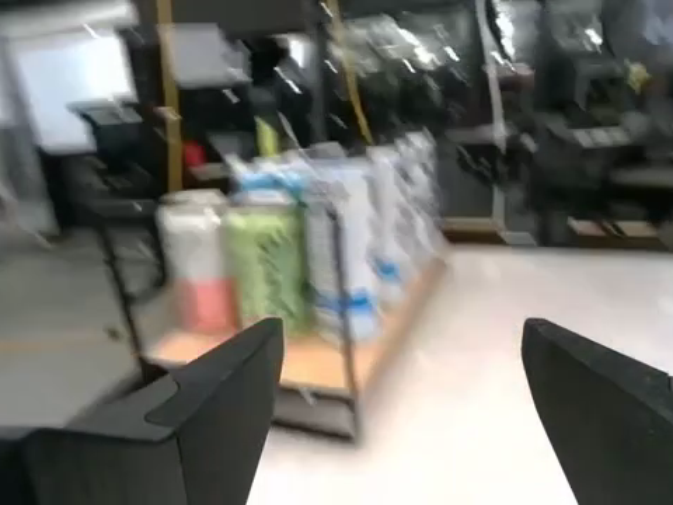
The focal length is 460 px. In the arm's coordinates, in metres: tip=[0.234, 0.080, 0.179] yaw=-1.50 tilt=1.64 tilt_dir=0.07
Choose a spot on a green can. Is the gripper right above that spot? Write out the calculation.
Green can: at (262, 225)
Where the gripper would land: below the picture
Gap right in the picture ≈ -0.092 m
Gap up in the picture ≈ 0.262 m
Picture right, in the arm's axes = (cos(yaw), sin(yaw)) = (cos(-1.50), sin(-1.50)) = (0.071, -0.997)
Picture up, in the arm's axes = (-sin(yaw), cos(yaw)) = (0.997, 0.071)
Move = gap right * picture right + gap up * picture up = -0.092 * (0.071, -0.997) + 0.262 * (0.997, 0.071) = (0.255, 0.110) m
Goal = tip + move = (0.234, 0.080) + (0.255, 0.110) = (0.489, 0.190) m
Length of the move = sqrt(0.255^2 + 0.110^2) = 0.278 m
Lined up (within 0.02 m)? 0.278 >= 0.02, so no
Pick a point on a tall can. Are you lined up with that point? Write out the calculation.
Tall can: at (194, 209)
Where the gripper would land: below the picture
Gap right in the picture ≈ -0.153 m
Gap up in the picture ≈ 0.280 m
Picture right, in the arm's axes = (cos(yaw), sin(yaw)) = (cos(-1.50), sin(-1.50)) = (0.071, -0.997)
Picture up, in the arm's axes = (-sin(yaw), cos(yaw)) = (0.997, 0.071)
Move = gap right * picture right + gap up * picture up = -0.153 * (0.071, -0.997) + 0.280 * (0.997, 0.071) = (0.268, 0.172) m
Goal = tip + move = (0.234, 0.080) + (0.268, 0.172) = (0.502, 0.252) m
Length of the move = sqrt(0.268^2 + 0.172^2) = 0.318 m
Lined up (within 0.02 m)? 0.318 >= 0.02, so no
